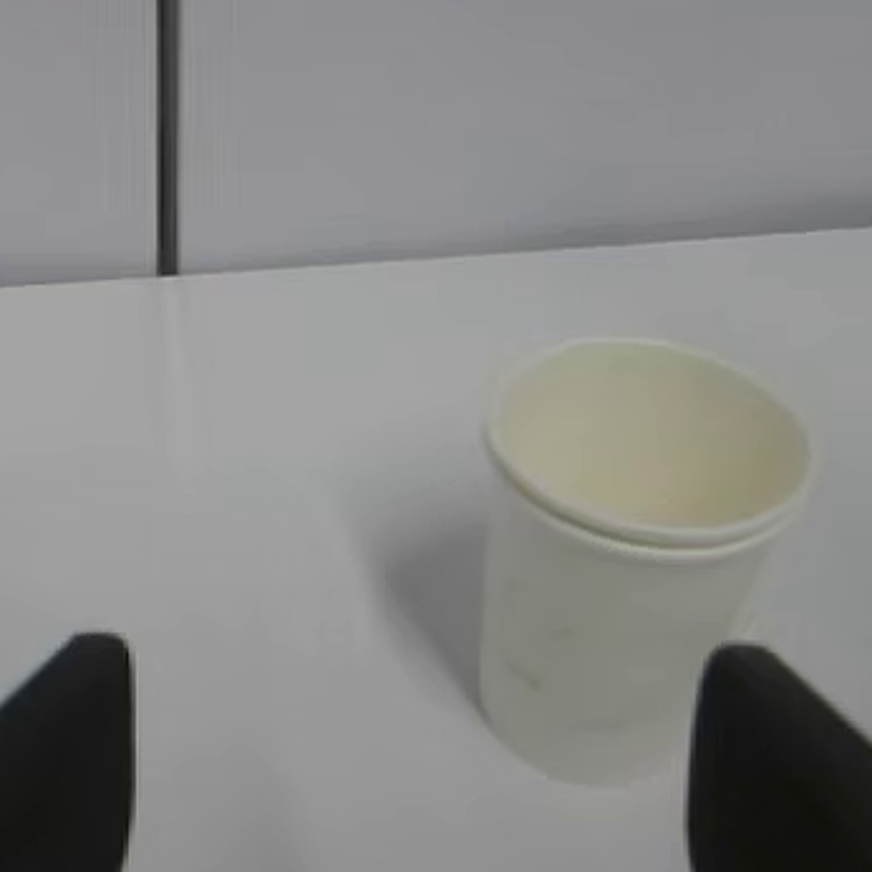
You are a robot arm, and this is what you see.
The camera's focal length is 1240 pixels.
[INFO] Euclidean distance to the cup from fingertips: 0.19 m
